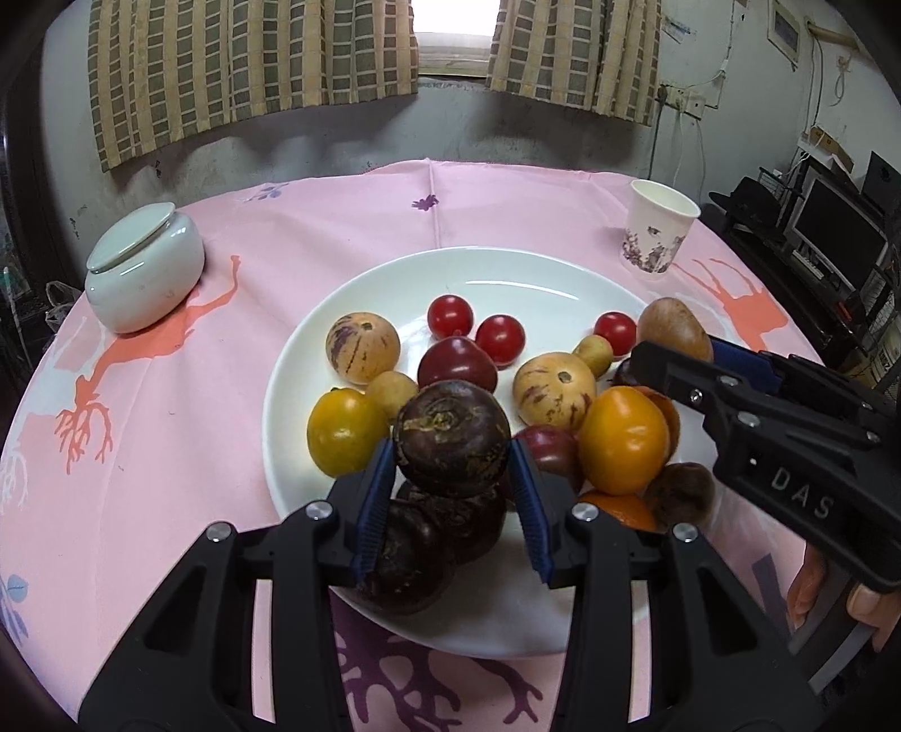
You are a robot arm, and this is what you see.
- more distant: the white plate or the red cherry tomato at <451, 316>: The red cherry tomato
- width of the tan fruit at <361, 344> in scene: 0.040 metres
- lens-to-tan fruit at <361, 344> distance: 0.174 metres
